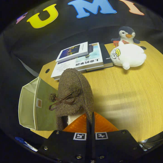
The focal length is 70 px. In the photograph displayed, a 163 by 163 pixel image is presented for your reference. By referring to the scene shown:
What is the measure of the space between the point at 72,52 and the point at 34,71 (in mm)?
922

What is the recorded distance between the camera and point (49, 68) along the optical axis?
28.13 inches

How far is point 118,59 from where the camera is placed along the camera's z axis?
32.5cm

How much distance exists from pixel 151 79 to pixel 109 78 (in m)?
0.227

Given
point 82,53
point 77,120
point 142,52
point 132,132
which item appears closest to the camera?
point 77,120

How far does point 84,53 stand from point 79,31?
0.346 m

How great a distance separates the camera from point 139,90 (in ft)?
0.840

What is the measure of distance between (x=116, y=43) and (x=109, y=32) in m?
0.283

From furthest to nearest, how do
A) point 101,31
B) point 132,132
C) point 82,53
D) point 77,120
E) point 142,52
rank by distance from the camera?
point 101,31, point 82,53, point 142,52, point 132,132, point 77,120

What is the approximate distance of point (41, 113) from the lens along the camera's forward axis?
25.0 cm

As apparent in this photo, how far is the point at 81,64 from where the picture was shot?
39.9 cm

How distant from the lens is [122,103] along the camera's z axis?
10.50 inches

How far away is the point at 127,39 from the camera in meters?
0.297

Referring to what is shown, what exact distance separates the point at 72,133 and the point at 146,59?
54.5cm

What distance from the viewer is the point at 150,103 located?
0.657ft

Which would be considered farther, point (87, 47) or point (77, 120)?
point (87, 47)

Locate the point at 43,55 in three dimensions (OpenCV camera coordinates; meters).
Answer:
(-0.470, -0.362, 0.759)

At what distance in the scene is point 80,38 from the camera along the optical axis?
0.605m

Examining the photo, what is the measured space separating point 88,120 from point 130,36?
47.3cm

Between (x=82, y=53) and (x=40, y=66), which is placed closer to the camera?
(x=82, y=53)

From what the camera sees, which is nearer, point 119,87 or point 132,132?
point 132,132

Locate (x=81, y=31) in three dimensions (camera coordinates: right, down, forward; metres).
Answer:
(-0.024, -0.520, 0.538)

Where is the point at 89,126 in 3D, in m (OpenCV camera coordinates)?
(0.009, 0.075, 0.090)
